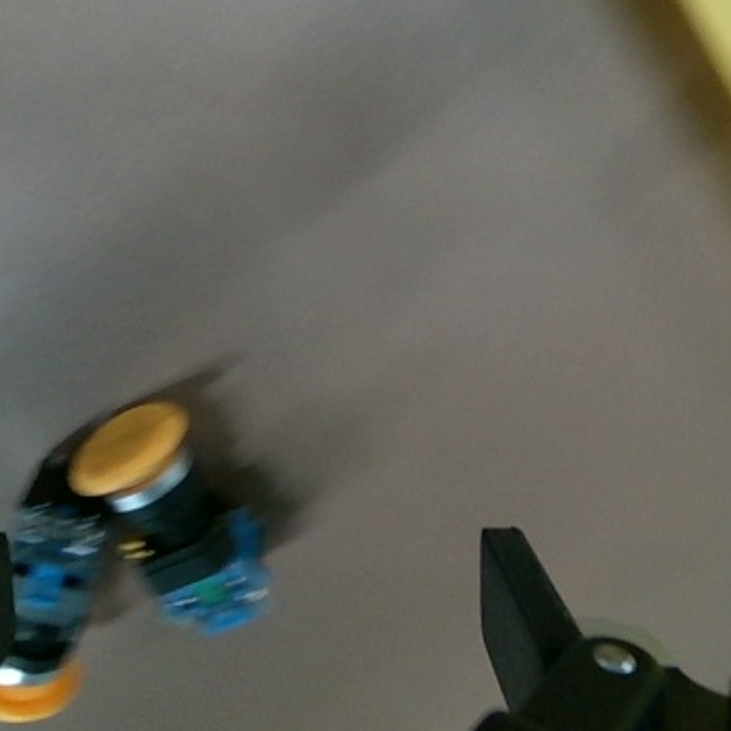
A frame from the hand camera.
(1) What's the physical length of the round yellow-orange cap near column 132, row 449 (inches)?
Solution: 1.6 in.
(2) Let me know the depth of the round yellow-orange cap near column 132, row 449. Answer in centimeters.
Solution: 24.8 cm.
